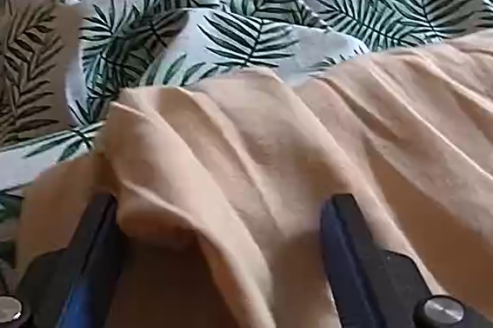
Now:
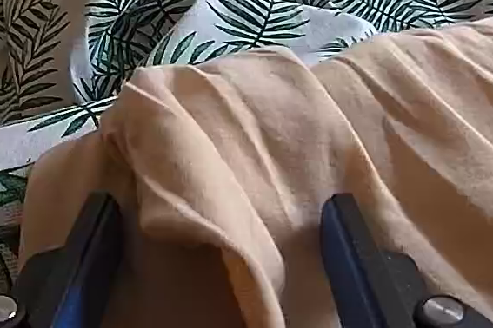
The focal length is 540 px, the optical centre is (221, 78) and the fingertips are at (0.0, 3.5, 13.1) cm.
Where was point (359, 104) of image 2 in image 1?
[339, 121]
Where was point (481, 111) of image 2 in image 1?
[458, 125]
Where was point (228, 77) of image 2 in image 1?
[212, 96]
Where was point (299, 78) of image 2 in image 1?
[282, 97]
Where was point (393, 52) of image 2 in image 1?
[372, 71]
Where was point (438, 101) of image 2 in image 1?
[416, 117]
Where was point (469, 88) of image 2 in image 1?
[447, 104]
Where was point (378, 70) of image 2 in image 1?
[358, 89]
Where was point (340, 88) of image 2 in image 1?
[321, 106]
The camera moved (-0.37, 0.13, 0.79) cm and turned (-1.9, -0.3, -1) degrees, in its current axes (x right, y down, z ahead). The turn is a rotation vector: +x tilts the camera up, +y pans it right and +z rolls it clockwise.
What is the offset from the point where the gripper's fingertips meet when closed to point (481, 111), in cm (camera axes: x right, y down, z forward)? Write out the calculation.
Match in image 1: (458, 125)
Lens distortion: too large to triangulate
Depth: about 13.7 cm
Right of the camera: about 7.2 cm
Down from the camera: about 0.9 cm
Offset = (right, down, depth) - fingertips = (7.2, 0.9, 13.7) - (0.0, 3.5, 13.1) = (7.2, -2.6, 0.6) cm
Would the fingertips close on that exact spot? no
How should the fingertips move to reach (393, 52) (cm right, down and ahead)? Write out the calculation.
Match in image 1: (372, 71)
Lens distortion: too large to triangulate
Depth: about 14.8 cm
Right of the camera: about 4.9 cm
Down from the camera: about -0.8 cm
Offset = (right, down, depth) - fingertips = (4.9, -0.8, 14.8) - (0.0, 3.5, 13.1) = (4.9, -4.3, 1.7) cm
Would the fingertips close on that exact spot? no
